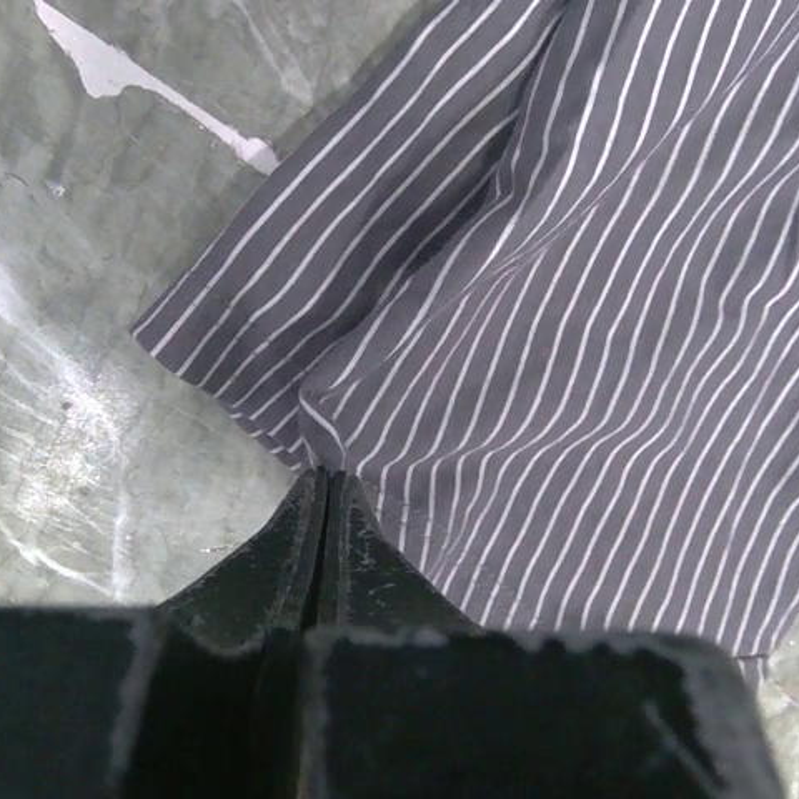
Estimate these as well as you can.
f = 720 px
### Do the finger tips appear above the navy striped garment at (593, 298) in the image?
No

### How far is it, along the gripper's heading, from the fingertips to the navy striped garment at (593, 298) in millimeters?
48 millimetres

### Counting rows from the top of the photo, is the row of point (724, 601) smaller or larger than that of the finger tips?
Larger

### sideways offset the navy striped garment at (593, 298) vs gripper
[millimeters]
Right: 60 millimetres

